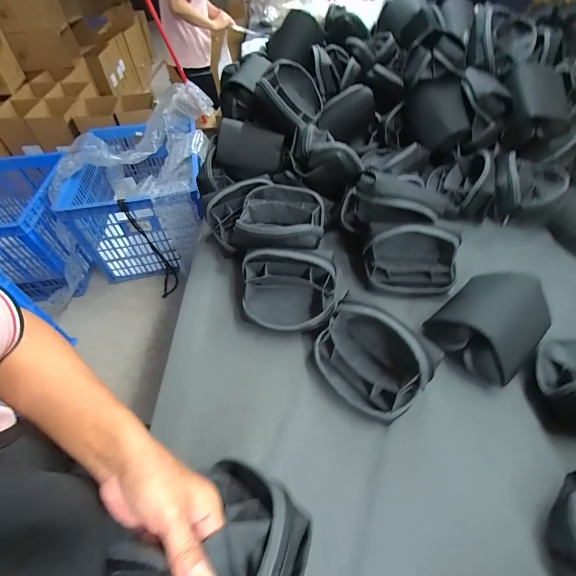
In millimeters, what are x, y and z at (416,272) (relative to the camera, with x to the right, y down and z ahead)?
(244, -29, 571)

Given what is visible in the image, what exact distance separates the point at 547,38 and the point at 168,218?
5.196ft

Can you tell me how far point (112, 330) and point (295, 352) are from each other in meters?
1.493

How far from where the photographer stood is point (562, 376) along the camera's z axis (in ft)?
1.415

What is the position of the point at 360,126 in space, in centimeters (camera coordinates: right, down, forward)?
(21.2, -47.2, 88.0)

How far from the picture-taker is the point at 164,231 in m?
1.704

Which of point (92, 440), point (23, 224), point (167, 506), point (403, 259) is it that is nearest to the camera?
point (167, 506)

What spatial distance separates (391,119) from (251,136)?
0.414 metres

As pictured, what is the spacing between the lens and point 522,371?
1.569 ft

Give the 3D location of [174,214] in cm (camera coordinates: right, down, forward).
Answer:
(-59.6, -38.5, 158.1)

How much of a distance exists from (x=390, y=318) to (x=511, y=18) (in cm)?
96.3

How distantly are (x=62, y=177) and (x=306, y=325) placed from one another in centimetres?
197.4

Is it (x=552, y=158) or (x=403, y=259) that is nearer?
(x=403, y=259)

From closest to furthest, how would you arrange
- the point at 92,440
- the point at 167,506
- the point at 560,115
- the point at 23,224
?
1. the point at 167,506
2. the point at 92,440
3. the point at 560,115
4. the point at 23,224

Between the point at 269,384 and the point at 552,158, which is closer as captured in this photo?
the point at 269,384

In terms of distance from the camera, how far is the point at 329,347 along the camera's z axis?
505mm

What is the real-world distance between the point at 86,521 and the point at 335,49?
3.977ft

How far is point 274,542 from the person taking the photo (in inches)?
9.22

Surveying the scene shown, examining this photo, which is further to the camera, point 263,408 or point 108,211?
point 108,211

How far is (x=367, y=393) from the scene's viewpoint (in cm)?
45.5

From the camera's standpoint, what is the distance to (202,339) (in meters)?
0.568

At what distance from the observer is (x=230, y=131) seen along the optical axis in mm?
740

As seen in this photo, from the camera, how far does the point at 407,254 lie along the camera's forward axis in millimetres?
585
